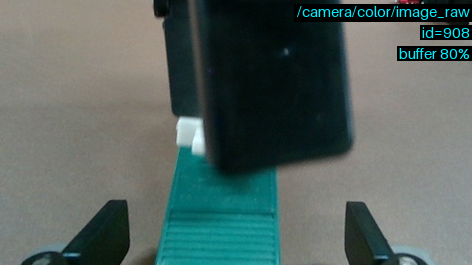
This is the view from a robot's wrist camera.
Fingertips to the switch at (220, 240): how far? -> 3.4 centimetres, roughly.
